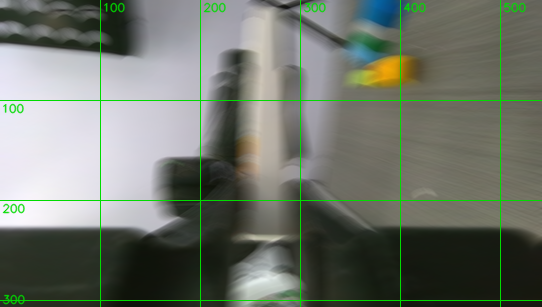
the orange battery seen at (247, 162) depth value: 14.1 centimetres
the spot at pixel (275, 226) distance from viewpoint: 12.6 centimetres
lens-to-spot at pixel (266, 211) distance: 12.9 centimetres
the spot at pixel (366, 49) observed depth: 44.9 centimetres
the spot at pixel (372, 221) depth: 46.6 centimetres
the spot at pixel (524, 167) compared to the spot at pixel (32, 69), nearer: the spot at pixel (524, 167)
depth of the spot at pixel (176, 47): 60.9 centimetres
